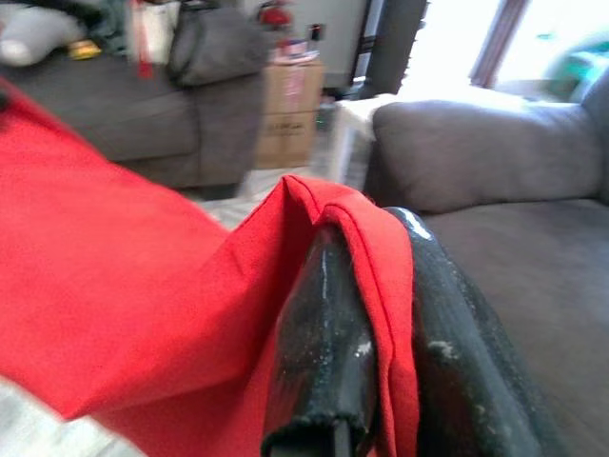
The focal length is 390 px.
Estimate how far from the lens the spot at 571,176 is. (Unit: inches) It's roughly 33.0 in from the lens.
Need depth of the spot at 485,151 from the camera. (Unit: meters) It's roughly 0.779 m from the lens.
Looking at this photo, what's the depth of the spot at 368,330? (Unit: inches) I'd estimate 2.2 in.
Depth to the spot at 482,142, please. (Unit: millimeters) The depth is 783 mm.
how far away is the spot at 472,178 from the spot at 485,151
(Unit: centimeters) About 6.5 cm apart.
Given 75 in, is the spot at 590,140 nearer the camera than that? yep
